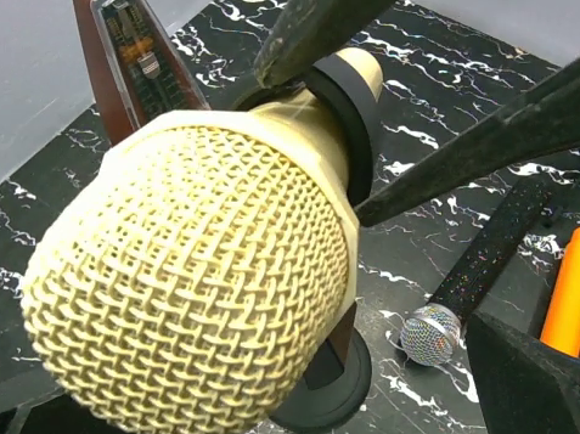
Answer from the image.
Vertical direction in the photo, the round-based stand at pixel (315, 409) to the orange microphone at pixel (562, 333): up.
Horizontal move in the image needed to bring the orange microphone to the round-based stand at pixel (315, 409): left.
